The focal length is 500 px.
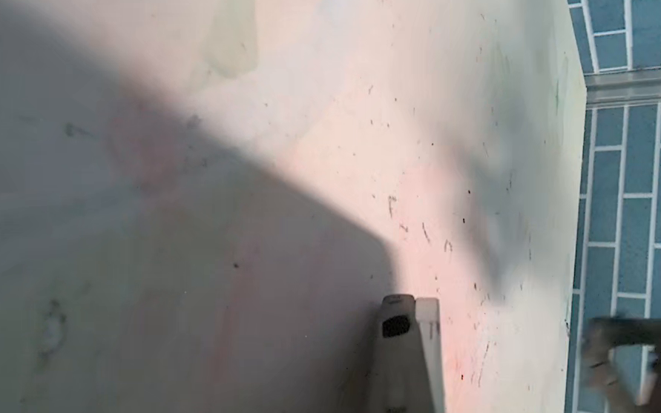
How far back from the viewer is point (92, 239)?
0.274 ft

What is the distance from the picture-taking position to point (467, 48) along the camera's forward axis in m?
0.226

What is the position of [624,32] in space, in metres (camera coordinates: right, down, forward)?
(0.341, -0.185, 0.557)

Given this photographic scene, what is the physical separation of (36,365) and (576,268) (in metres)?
0.689

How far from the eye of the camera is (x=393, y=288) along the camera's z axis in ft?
0.549

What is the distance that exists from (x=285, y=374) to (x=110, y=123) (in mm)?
64

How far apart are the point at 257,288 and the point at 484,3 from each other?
19.8 cm

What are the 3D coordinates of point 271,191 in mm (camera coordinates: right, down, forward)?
(-12, -2, 117)

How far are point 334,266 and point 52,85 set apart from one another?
77mm

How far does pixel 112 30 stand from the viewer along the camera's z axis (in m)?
0.088

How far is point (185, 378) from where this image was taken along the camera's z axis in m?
0.096

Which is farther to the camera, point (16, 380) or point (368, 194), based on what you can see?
point (368, 194)

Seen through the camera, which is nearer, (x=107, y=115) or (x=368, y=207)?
(x=107, y=115)

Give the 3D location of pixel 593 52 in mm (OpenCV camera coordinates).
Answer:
(329, -177, 604)

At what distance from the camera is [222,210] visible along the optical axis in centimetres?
10.5

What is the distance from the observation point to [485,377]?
261 millimetres

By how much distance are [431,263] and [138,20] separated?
0.438 ft

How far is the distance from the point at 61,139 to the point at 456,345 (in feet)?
0.593

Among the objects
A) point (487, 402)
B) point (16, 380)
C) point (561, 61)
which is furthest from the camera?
point (561, 61)

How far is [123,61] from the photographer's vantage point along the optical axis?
89mm

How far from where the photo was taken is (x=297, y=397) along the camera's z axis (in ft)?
0.406

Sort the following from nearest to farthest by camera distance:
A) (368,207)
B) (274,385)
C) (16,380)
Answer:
(16,380)
(274,385)
(368,207)

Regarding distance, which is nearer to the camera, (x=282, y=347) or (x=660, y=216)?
(x=282, y=347)
